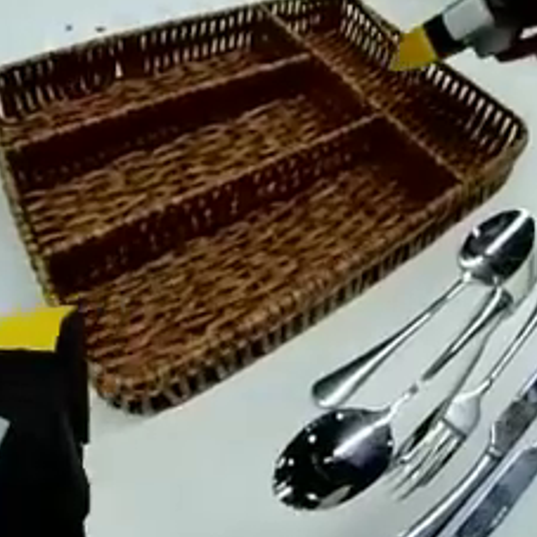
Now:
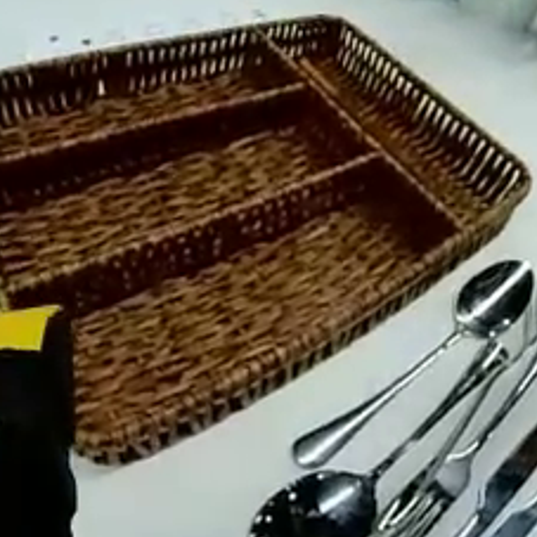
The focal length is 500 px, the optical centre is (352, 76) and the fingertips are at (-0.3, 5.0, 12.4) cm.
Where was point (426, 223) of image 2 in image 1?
[430, 177]
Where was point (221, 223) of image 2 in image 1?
[238, 184]
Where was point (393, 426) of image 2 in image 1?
[406, 367]
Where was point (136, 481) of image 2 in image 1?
[166, 428]
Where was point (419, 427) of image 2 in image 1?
[430, 368]
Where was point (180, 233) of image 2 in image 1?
[200, 194]
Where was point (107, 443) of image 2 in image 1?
[141, 386]
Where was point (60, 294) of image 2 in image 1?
[91, 258]
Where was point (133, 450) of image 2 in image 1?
[164, 396]
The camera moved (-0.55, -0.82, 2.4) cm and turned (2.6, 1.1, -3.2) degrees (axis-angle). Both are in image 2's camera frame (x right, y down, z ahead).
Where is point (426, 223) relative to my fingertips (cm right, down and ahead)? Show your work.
Match in image 1: (430, 177)
Lens distortion: too large to triangulate
Depth by eye ≈ 31.5 cm
Right of the camera ≈ 4.9 cm
Down from the camera ≈ 9.6 cm
From the fingertips = (right, down, depth) - fingertips = (4.9, 9.6, 31.5) - (-0.3, 5.0, 12.4) = (5.2, 4.6, 19.1) cm
If I closed now, would that point be between the fingertips? no
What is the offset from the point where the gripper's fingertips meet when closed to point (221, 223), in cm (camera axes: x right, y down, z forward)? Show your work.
Match in image 1: (238, 184)
Lens distortion: too large to triangulate
Depth by eye ≈ 25.8 cm
Right of the camera ≈ -7.1 cm
Down from the camera ≈ 8.0 cm
From the fingertips = (right, down, depth) - fingertips = (-7.1, 8.0, 25.8) - (-0.3, 5.0, 12.4) = (-6.8, 3.0, 13.4) cm
If I closed now, would that point be between the fingertips? no
